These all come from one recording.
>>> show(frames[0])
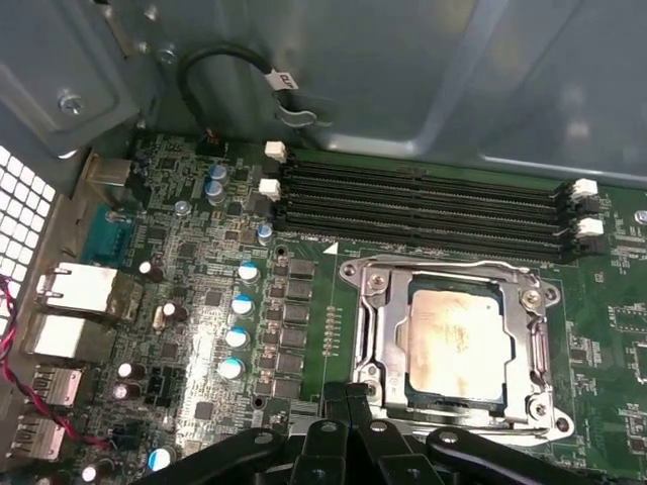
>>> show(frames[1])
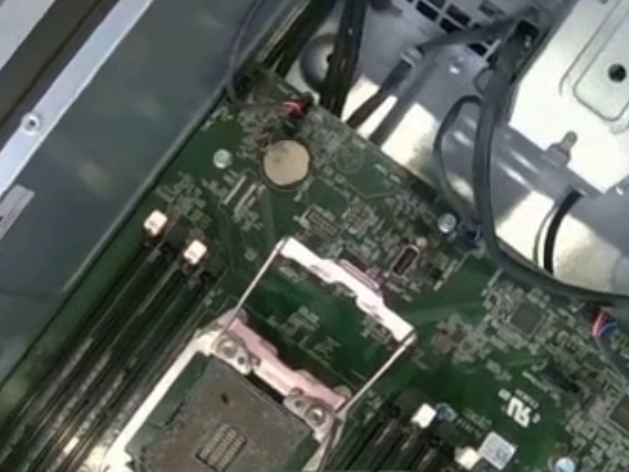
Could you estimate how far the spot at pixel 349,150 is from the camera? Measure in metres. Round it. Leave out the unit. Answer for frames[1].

0.33

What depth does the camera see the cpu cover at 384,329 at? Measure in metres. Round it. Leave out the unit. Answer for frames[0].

0.17

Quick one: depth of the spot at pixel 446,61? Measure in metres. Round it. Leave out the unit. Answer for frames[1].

0.35

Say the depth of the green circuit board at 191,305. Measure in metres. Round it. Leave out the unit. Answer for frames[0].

0.18

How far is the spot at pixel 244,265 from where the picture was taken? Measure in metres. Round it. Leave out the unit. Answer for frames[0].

0.17

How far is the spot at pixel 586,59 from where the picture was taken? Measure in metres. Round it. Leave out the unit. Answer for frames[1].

0.26

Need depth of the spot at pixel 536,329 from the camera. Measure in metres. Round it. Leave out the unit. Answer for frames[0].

0.17

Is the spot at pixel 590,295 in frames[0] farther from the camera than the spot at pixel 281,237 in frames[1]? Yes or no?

No

